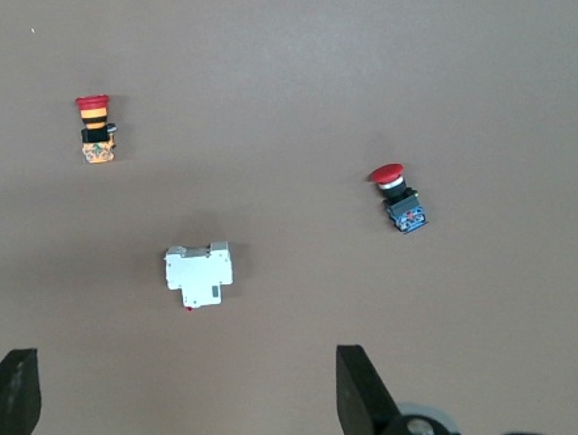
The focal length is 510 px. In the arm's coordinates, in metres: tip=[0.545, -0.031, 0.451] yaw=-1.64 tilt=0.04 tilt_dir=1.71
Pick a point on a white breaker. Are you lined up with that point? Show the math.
White breaker: at (199, 274)
Spot straight below the gripper: (222, 173)
Error right in the picture ≈ -0.028 m
Error up in the picture ≈ -0.114 m
Picture right, in the arm's axes = (cos(yaw), sin(yaw)) = (cos(-1.64), sin(-1.64)) = (-0.069, -0.998)
Picture up, in the arm's axes = (-sin(yaw), cos(yaw)) = (0.998, -0.069)
Move = error right × picture right + error up × picture up = -0.028 × (-0.069, -0.998) + (-0.114) × (0.998, -0.069) = (-0.112, 0.036) m
Goal = tip + move = (0.545, -0.031) + (-0.112, 0.036) = (0.433, 0.005) m
Distance to move = √((-0.112)² + 0.036²) = 0.118 m
Lined up (within 0.02 m)? 0.118 ≥ 0.02, so no
